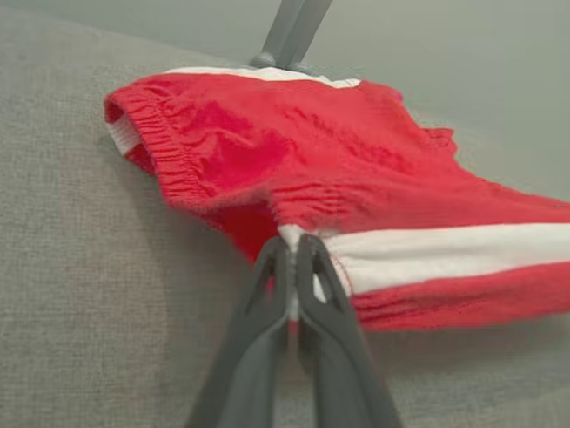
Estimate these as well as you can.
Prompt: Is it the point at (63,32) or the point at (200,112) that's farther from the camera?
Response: point at (63,32)

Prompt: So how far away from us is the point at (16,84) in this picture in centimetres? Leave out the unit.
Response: 23.4

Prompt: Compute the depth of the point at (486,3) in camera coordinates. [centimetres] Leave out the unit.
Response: 70.6

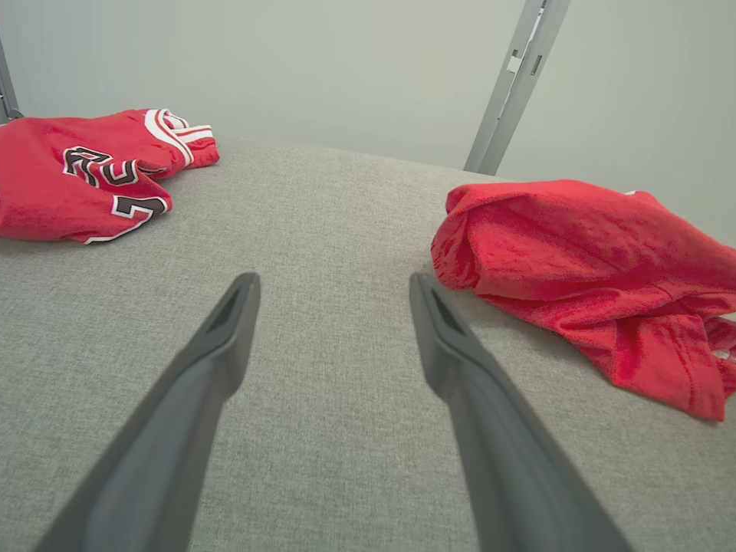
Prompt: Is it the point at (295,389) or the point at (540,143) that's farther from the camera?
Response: point at (540,143)

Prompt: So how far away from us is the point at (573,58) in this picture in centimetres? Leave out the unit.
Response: 71.9

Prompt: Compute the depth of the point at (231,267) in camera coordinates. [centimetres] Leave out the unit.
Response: 25.4

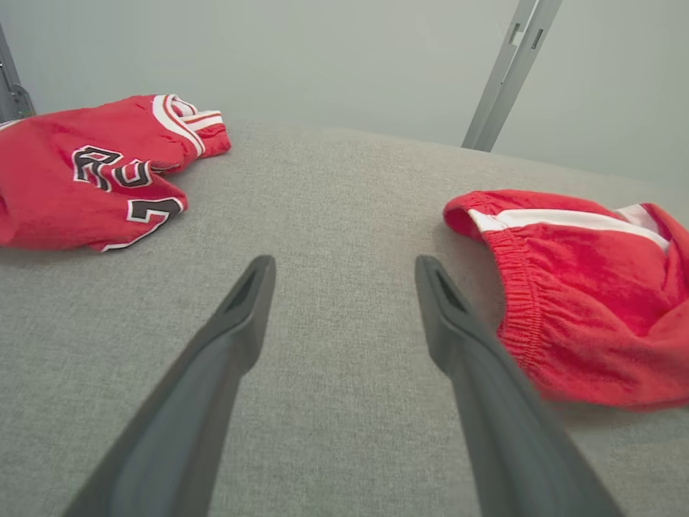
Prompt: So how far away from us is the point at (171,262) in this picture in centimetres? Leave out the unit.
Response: 23.9

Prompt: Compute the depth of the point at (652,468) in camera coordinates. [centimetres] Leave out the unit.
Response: 20.4

